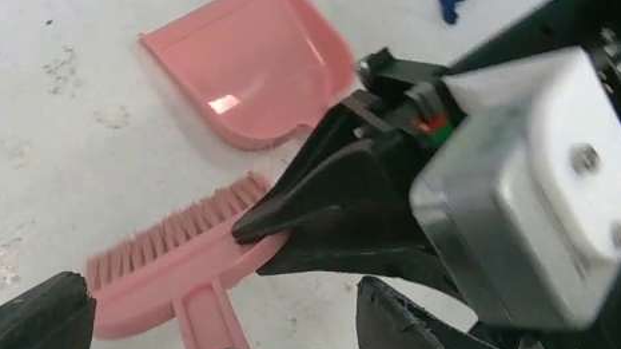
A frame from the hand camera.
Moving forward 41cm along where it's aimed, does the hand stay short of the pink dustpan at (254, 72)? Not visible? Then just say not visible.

No.

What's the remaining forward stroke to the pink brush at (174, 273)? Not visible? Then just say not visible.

Around 6.8cm to go.

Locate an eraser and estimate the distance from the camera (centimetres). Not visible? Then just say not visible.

not visible

